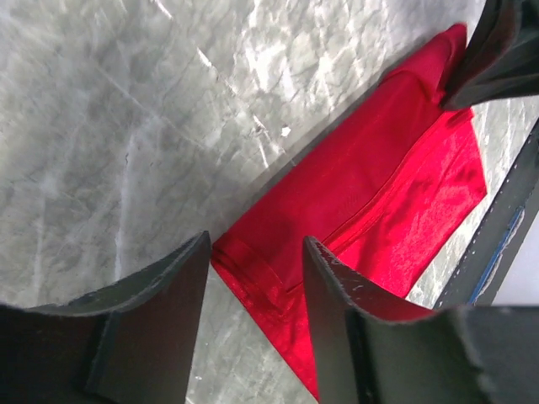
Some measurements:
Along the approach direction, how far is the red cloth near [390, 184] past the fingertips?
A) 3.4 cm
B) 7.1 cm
B
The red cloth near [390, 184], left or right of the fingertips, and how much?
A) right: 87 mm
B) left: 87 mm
A
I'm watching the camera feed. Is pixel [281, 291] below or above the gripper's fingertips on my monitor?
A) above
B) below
B
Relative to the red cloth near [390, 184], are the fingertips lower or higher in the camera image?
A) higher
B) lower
B
